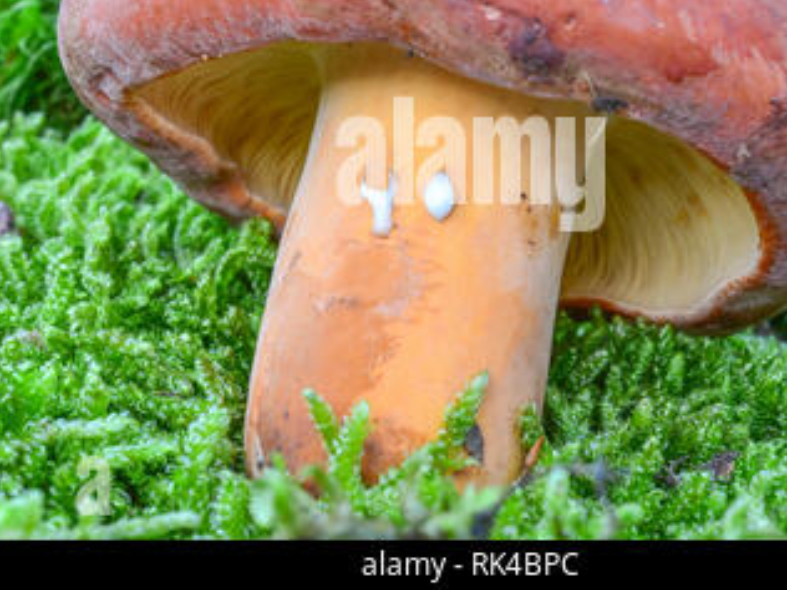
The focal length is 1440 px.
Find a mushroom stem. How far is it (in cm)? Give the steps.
Pixel: (407, 282)
Edges: (372, 481), (437, 68)
Size in the image = sqrt((437 - 372)^2 + (481 - 68)^2) = 418 px
Real size: about 5.3 cm
Depth = focal length * real size / size in the image = 1440 * 5.3 / 418 = 18.3 cm
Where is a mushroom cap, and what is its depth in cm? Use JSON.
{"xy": [491, 16], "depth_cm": 15.7}
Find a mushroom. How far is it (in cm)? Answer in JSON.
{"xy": [447, 38], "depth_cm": 16.0}
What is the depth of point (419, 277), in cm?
18.0
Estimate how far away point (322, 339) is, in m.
0.18
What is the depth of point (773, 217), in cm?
17.8
